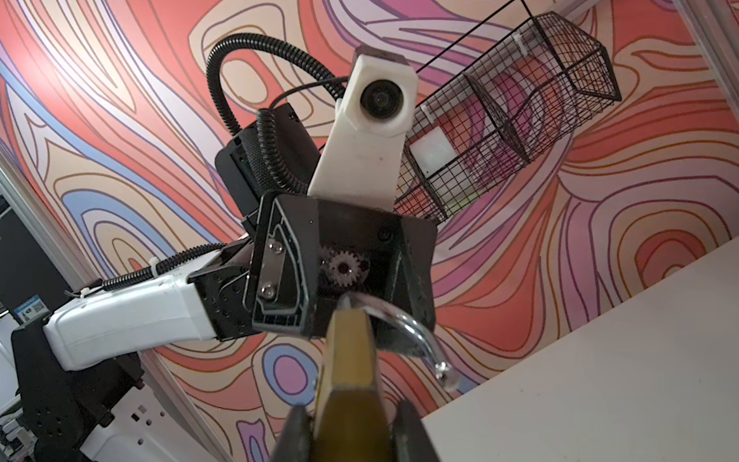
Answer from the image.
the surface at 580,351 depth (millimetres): 625
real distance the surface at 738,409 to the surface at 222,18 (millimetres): 769
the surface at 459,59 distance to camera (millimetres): 621
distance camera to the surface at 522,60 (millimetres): 606
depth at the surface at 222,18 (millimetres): 628
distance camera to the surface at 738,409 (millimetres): 447
